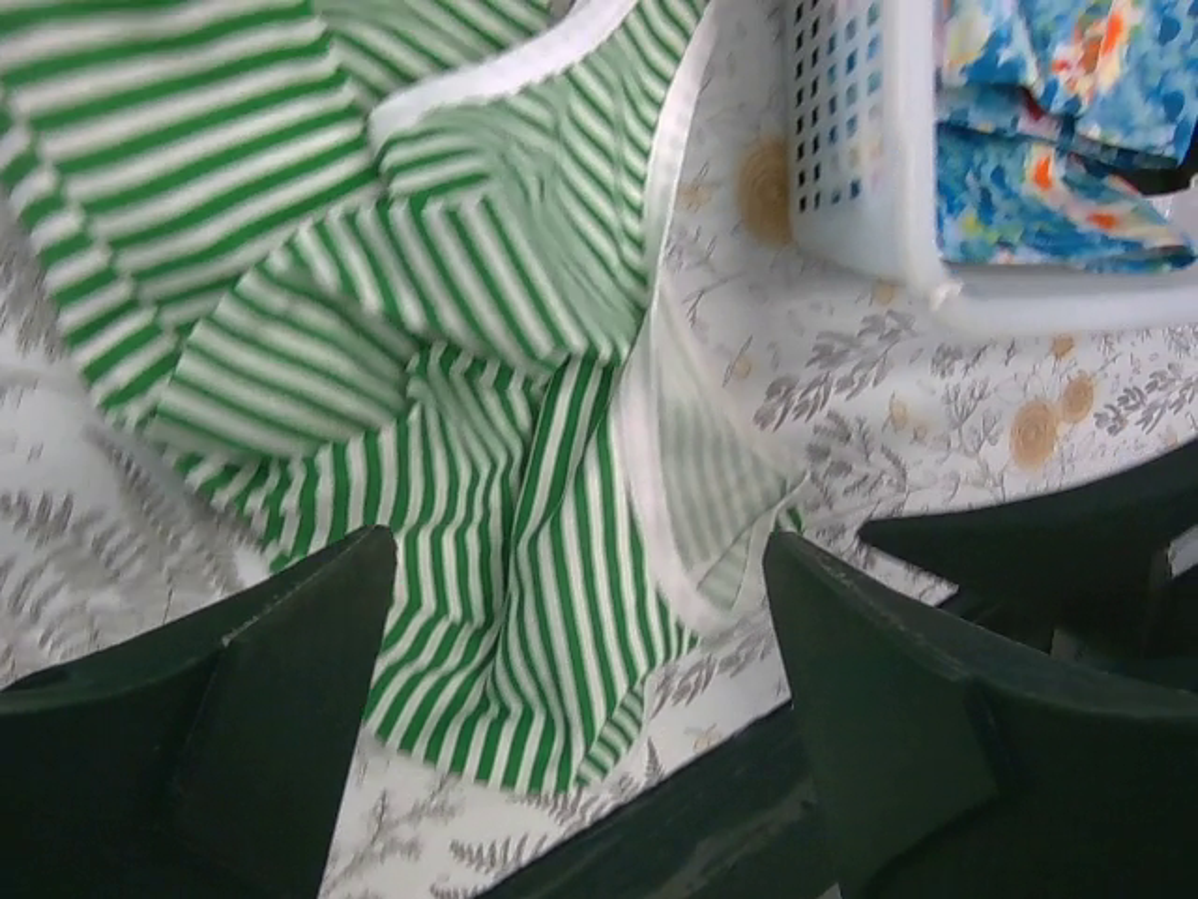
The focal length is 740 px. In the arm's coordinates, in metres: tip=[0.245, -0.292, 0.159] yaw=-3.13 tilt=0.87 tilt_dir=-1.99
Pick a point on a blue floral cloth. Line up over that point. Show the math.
Blue floral cloth: at (1062, 92)
Going straight down, the gripper lands at: (443, 478)
Error right in the image: about 0.245 m
Error up in the image: about 0.148 m
Image right, in the arm's axes = (cos(yaw), sin(yaw)) = (cos(-3.13), sin(-3.13)) = (-1.000, -0.012)
Image up, in the arm's axes = (-sin(yaw), cos(yaw)) = (0.012, -1.000)
Move = error right * image right + error up * image up = 0.245 * (-1.000, -0.012) + 0.148 * (0.012, -1.000) = (-0.243, -0.151) m
New position = tip + move = (0.245, -0.292) + (-0.243, -0.151) = (0.002, -0.443) m
Length of the move = sqrt((-0.243)^2 + (-0.151)^2) = 0.286 m
Lined up before moving (within 0.02 m)? 0.286 >= 0.02, so no
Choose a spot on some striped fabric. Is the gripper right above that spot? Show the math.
Striped fabric: at (356, 323)
Going straight down, the gripper lands at: (443, 478)
Error right in the image: about -0.029 m
Error up in the image: about 0.048 m
Image right, in the arm's axes = (cos(yaw), sin(yaw)) = (cos(-3.13), sin(-3.13)) = (-1.000, -0.012)
Image up, in the arm's axes = (-sin(yaw), cos(yaw)) = (0.012, -1.000)
Move = error right * image right + error up * image up = -0.029 * (-1.000, -0.012) + 0.048 * (0.012, -1.000) = (0.030, -0.048) m
New position = tip + move = (0.245, -0.292) + (0.030, -0.048) = (0.275, -0.340) m
Length of the move = sqrt(0.030^2 + (-0.048)^2) = 0.057 m
Lined up (within 0.02 m)? 0.057 >= 0.02, so no
